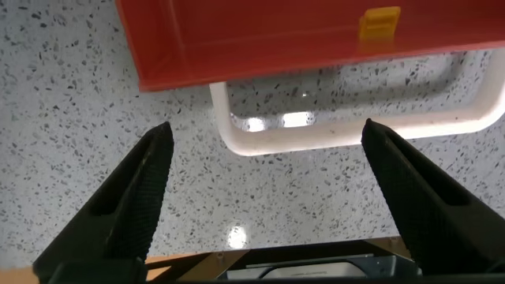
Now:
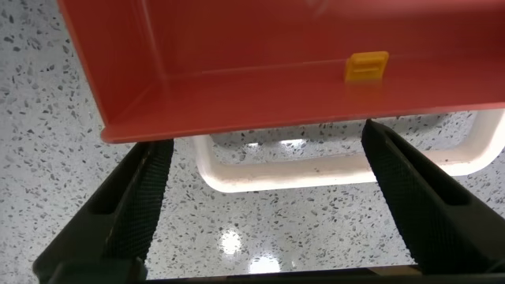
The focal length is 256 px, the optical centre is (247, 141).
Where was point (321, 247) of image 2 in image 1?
[334, 217]
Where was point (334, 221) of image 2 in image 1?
[347, 190]
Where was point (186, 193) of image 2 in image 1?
[204, 166]
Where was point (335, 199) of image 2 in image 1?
[347, 168]
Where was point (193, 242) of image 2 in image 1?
[211, 216]
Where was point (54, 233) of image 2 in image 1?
[77, 210]
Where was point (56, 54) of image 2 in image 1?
[80, 29]
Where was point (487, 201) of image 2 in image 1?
[495, 167]
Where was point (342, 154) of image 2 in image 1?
[355, 119]
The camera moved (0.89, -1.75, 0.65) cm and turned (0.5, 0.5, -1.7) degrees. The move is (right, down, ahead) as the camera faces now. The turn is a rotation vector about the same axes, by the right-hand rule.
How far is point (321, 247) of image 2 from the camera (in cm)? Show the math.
Match in image 1: (334, 217)
Lens distortion: small
Corrected for the turn = (334, 217) rotated by (-0.5, -0.5, 1.7) degrees = (329, 222)
Shift in y = 222 - 247 = -25 px
Pixels from centre = 222 - 141 = 81 px
Depth = (focal length * move down - pixels from centre * move ahead) / shift = (256 * (-1.75) - 81 * 0.65) / (-25) = (-448 - 52.65) / (-25) = -500.65 / (-25) = 20.0 cm
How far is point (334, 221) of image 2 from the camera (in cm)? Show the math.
Match in image 1: (347, 190)
Lens distortion: small
Corrected for the turn = (347, 190) rotated by (-0.5, -0.5, 1.7) degrees = (343, 195)
Shift in y = 195 - 221 = -26 px
Pixels from centre = 195 - 141 = 54 px
Depth = (focal length * move down - pixels from centre * move ahead) / shift = (256 * (-1.75) - 54 * 0.65) / (-26) = (-448 - 35.1) / (-26) = -483.1 / (-26) = 18.6 cm
